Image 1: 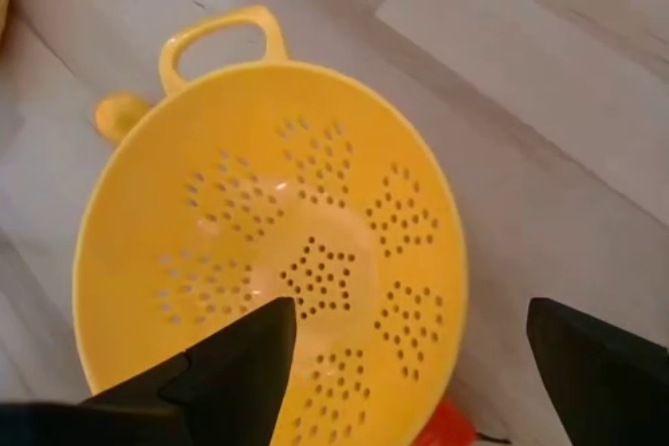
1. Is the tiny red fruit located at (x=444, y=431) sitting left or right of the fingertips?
right
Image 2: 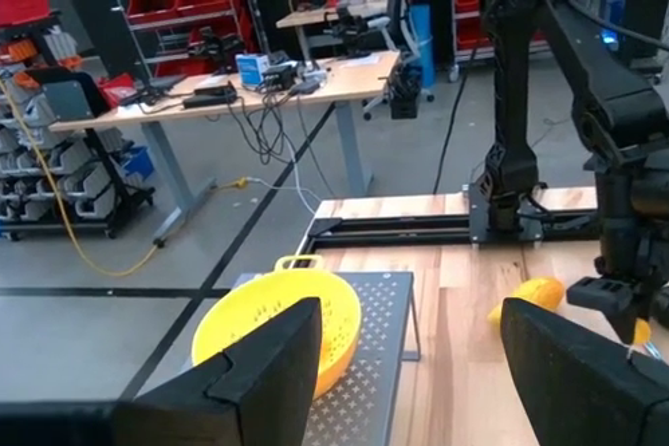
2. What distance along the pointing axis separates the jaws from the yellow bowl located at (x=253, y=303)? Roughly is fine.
30cm
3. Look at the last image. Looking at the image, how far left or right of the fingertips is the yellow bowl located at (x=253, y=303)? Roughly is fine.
left by 13cm
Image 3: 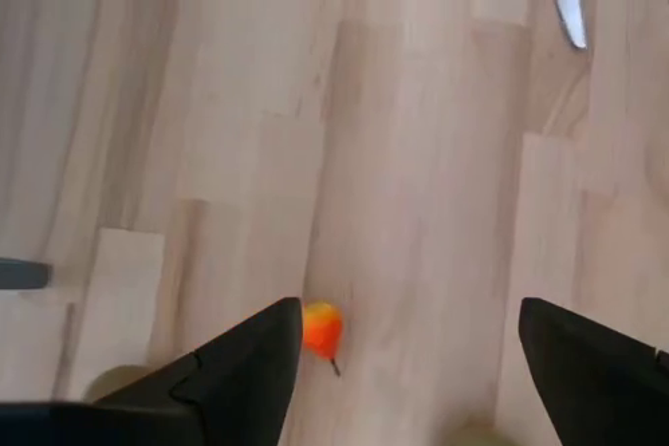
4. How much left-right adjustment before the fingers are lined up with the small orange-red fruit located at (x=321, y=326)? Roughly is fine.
left by 4cm
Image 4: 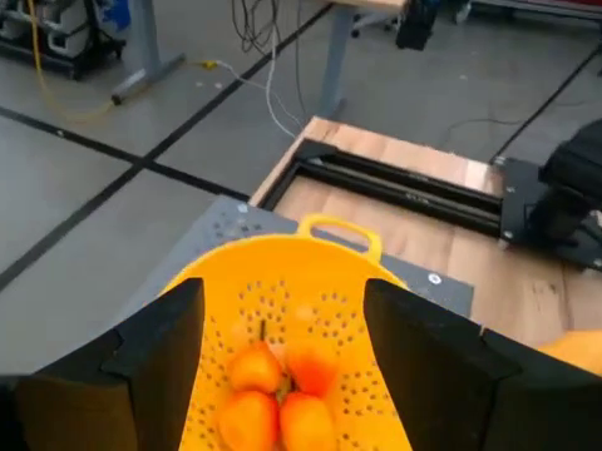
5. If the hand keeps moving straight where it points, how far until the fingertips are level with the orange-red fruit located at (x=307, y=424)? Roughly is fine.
6cm
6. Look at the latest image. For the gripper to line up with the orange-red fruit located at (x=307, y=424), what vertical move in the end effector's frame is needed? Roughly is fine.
down by 11cm
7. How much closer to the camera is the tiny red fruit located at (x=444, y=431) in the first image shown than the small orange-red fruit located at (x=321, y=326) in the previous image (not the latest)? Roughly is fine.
9cm
